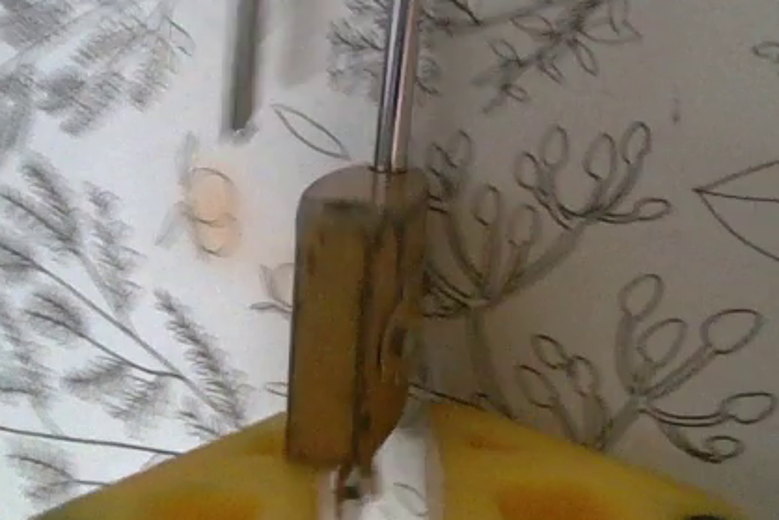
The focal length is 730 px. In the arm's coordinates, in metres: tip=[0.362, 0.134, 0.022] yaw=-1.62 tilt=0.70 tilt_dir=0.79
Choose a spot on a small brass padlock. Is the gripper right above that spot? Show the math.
Small brass padlock: pixel (360, 217)
Where the gripper would land: (378, 442)
Offset right in the image ≈ 0.009 m (as if seen from straight overhead; perspective puts the point's pixel left of the landing spot)
Offset up in the image ≈ 0.029 m
Image right, in the arm's axes = (cos(yaw), sin(yaw)) = (cos(-1.62), sin(-1.62)) = (-0.049, -0.999)
Image up, in the arm's axes = (-sin(yaw), cos(yaw)) = (0.999, -0.049)
Move = offset right · image right + offset up · image up = 0.009 · (-0.049, -0.999) + 0.029 · (0.999, -0.049) = (0.029, -0.010) m
New position = tip + move = (0.362, 0.134) + (0.029, -0.010) = (0.391, 0.124) m
Length of the move = √(0.029² + (-0.010)²) = 0.031 m
Lined up (within 0.02 m)? 0.031 ≥ 0.02, so no
